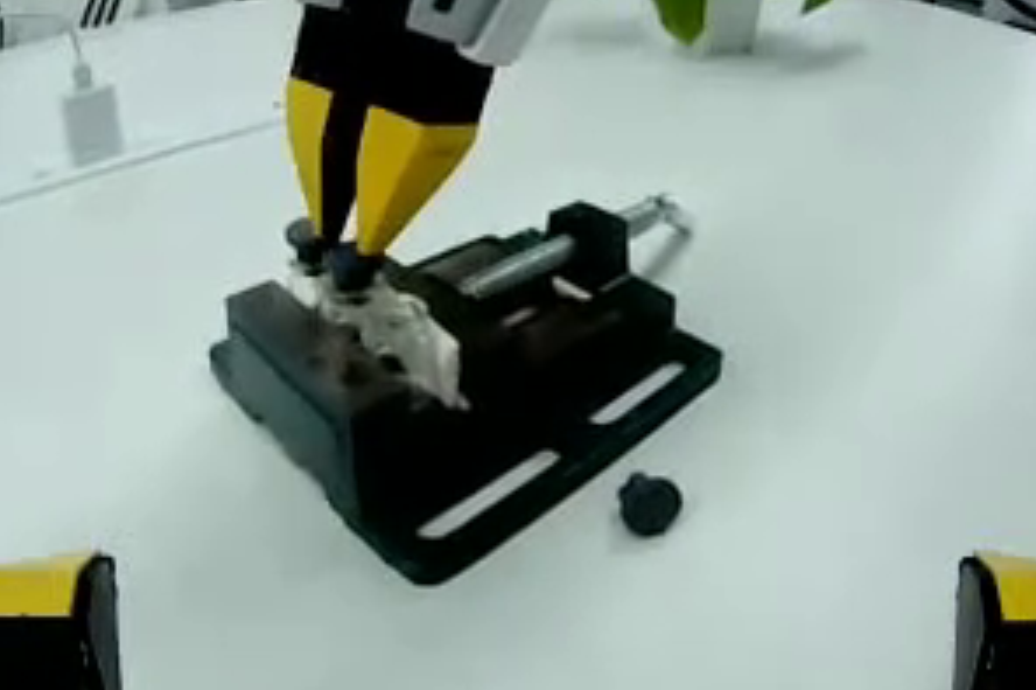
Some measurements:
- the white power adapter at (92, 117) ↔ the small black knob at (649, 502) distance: 42 centimeters
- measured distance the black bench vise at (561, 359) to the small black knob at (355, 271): 8 centimeters
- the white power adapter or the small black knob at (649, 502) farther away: the white power adapter
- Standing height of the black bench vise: 5 centimeters
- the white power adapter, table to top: 6 centimeters
